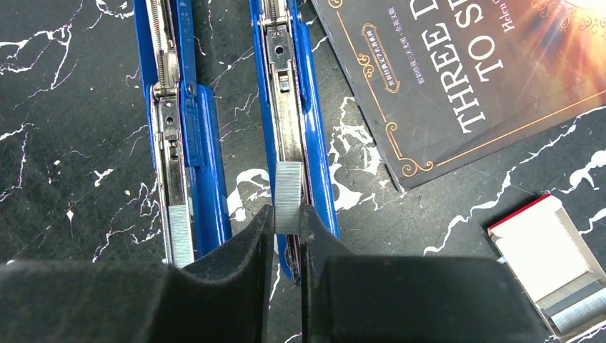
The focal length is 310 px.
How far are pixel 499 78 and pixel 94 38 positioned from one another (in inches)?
9.25

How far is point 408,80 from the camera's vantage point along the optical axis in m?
0.166

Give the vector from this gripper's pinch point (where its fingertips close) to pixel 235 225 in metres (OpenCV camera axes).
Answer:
(-0.034, 0.014, 0.041)

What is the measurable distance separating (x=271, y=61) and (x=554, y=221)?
0.179 meters

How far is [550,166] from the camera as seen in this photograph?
0.173 m

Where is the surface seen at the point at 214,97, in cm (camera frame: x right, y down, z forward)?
(-5.3, -4.6, 18.5)

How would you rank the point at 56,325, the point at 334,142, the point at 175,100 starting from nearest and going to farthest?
the point at 56,325, the point at 175,100, the point at 334,142

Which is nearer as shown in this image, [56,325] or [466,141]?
[56,325]

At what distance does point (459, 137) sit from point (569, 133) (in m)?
0.064

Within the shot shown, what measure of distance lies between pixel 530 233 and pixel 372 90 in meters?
0.119

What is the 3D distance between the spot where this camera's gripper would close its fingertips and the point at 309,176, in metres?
0.022

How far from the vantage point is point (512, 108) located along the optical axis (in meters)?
0.164

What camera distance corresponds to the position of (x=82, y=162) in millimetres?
195

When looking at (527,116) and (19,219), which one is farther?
(19,219)

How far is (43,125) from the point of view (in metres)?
0.194

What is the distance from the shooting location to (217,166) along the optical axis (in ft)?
0.598

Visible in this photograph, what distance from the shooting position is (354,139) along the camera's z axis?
0.181 m

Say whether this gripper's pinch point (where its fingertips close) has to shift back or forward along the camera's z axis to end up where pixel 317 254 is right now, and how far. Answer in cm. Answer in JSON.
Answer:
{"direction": "back", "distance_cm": 6.4}

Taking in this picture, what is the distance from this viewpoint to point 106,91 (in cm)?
18.9

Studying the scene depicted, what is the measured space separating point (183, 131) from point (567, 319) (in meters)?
0.235

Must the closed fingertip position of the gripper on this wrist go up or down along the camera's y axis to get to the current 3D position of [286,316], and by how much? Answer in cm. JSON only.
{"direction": "down", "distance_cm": 7.1}

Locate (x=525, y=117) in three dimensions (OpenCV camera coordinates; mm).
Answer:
(118, -30, 164)

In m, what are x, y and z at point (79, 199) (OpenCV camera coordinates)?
(-0.144, 0.016, 0.197)

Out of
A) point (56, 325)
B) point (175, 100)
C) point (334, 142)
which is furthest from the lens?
point (334, 142)

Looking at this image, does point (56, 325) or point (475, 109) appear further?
point (475, 109)

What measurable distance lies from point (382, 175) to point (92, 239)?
18.8cm

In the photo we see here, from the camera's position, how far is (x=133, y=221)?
0.195 meters
